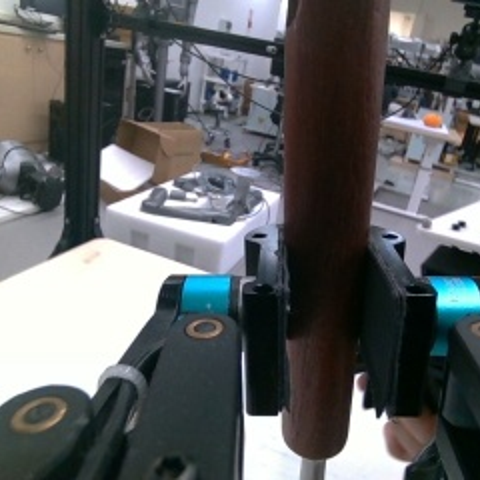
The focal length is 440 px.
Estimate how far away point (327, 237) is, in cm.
9.1
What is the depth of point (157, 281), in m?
0.637
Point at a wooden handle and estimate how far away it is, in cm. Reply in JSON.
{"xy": [335, 29], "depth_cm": 7.8}
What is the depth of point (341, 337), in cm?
10.1
